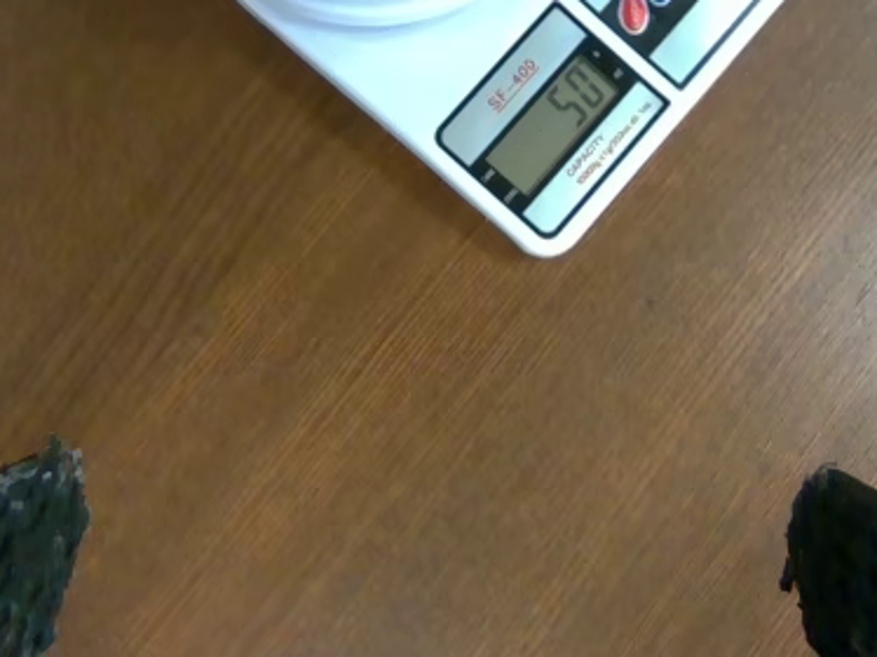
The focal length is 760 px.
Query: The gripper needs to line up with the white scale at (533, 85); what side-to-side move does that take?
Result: 3.1 centimeters to the right
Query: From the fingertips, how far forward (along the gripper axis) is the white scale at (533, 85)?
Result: Roughly 19.9 centimeters
